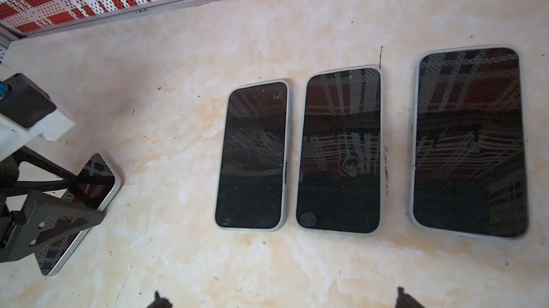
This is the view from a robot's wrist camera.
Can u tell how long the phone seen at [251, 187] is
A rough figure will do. 149mm
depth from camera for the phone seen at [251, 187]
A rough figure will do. 223mm
